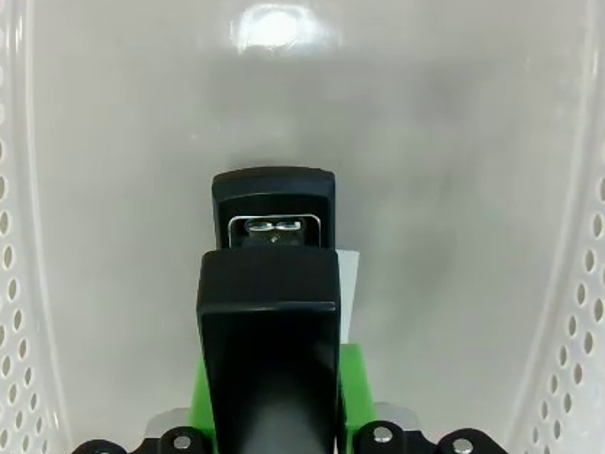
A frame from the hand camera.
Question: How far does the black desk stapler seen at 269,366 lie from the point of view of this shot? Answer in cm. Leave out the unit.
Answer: 9.8

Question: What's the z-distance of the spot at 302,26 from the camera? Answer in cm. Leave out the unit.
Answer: 14.6

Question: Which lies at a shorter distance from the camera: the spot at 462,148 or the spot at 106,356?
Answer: spot at 462,148

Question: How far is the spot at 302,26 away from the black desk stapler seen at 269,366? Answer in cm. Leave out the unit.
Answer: 9.8

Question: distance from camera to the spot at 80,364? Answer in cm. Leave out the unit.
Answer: 18.5

